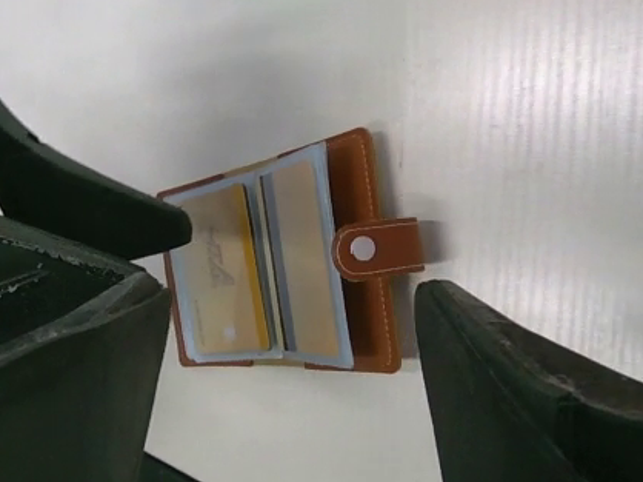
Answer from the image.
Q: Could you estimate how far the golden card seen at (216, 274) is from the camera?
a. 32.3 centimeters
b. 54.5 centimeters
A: a
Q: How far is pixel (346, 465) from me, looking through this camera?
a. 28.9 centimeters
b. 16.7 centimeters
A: a
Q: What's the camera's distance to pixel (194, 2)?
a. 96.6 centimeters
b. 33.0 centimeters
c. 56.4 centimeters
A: b
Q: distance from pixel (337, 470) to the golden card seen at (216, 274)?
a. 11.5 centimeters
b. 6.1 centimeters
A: a
